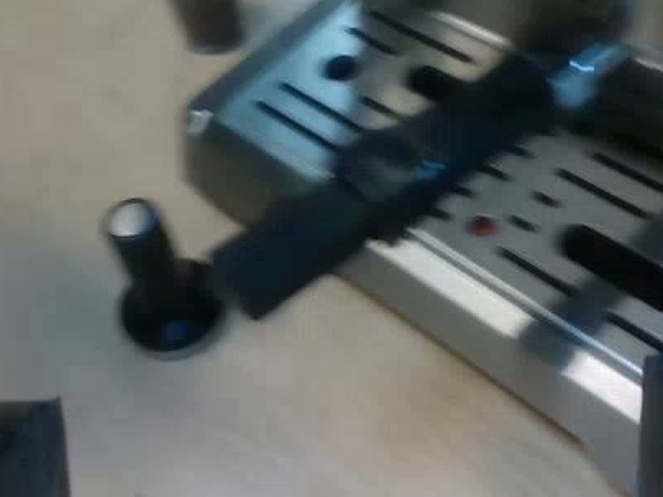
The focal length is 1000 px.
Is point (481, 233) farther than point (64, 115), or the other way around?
point (64, 115)

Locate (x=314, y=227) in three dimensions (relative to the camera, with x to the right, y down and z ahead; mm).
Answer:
(-5, -6, 282)

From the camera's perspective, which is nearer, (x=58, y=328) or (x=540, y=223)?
(x=540, y=223)

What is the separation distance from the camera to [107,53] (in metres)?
0.591

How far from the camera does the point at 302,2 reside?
1.951 ft

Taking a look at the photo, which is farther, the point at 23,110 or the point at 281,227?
the point at 23,110

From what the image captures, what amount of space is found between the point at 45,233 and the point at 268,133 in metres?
0.138

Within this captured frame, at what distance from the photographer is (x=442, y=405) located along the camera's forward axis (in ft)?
1.373

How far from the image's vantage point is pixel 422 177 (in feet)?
0.939

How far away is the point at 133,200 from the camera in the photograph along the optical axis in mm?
419

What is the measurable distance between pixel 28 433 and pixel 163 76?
19.34 inches

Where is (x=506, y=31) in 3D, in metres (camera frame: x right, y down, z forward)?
(0.081, -0.100, 0.462)

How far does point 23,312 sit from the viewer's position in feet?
1.576

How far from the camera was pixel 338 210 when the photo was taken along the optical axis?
0.285m

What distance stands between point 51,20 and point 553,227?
1.199ft

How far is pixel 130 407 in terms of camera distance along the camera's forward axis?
0.440 metres

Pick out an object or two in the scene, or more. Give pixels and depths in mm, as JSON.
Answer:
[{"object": "tamper", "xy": [158, 291], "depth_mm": 435}]

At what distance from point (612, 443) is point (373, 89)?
7.58 inches
